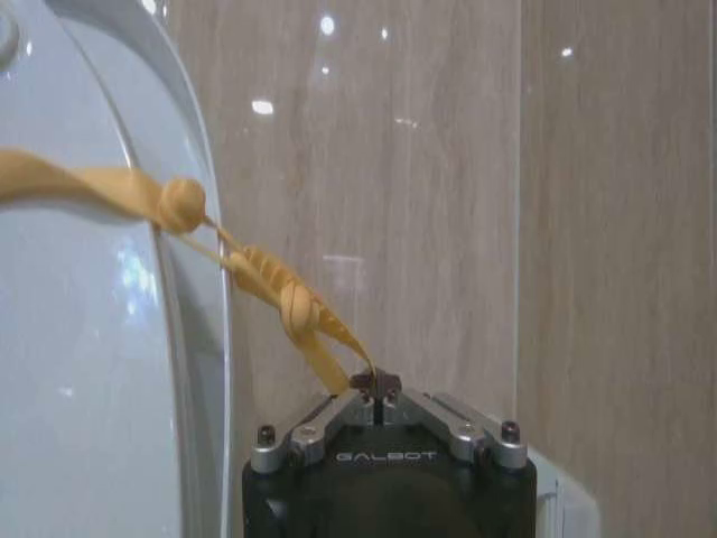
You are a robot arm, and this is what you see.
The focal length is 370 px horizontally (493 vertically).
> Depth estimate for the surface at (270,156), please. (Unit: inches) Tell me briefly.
The camera is 21.3in from the surface at (270,156).
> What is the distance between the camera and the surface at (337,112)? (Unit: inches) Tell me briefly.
22.0in from the camera.
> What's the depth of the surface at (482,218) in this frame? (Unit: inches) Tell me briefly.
I'd say 22.9in.
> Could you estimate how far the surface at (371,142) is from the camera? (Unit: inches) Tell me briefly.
Approximately 22.2in.
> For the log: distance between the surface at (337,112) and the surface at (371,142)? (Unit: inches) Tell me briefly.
2.5in or so.
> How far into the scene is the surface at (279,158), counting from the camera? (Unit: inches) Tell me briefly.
Depth: 21.4in.
